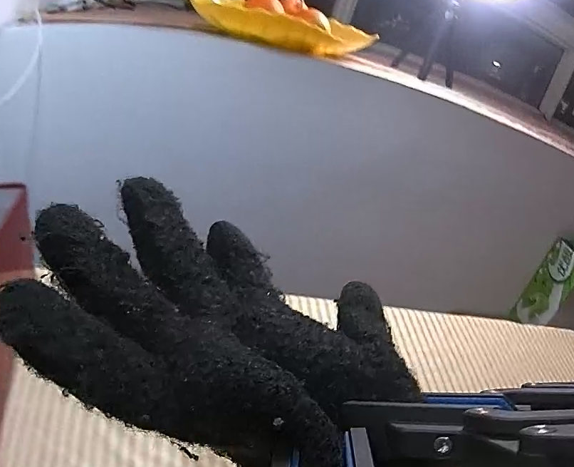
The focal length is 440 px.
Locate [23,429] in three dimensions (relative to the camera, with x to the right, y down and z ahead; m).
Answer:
(-0.183, 0.120, 0.237)

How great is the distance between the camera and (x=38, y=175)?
0.632m

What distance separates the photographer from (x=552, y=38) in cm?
134.9

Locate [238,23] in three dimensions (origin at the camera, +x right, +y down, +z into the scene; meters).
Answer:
(-0.072, -0.304, 0.575)

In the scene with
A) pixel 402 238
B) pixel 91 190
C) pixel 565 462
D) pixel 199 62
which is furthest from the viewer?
pixel 402 238

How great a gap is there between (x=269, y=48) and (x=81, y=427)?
53.8 cm

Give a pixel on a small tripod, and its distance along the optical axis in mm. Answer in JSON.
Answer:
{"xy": [451, 12], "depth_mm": 712}

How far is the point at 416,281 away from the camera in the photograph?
34.31 inches

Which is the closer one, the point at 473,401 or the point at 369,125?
the point at 473,401

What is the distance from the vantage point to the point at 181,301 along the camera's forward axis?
152 millimetres

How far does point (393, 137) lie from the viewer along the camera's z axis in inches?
27.47

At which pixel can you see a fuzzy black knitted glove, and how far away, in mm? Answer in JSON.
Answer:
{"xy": [204, 353], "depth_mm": 123}

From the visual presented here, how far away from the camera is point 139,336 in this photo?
0.126 m

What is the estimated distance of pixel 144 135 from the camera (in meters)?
0.636

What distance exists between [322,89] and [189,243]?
0.530 m

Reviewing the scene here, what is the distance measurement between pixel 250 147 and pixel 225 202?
0.102 m

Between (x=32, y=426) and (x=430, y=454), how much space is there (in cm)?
26.2

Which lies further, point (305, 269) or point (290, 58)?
point (305, 269)

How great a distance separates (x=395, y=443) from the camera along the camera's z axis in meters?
0.120
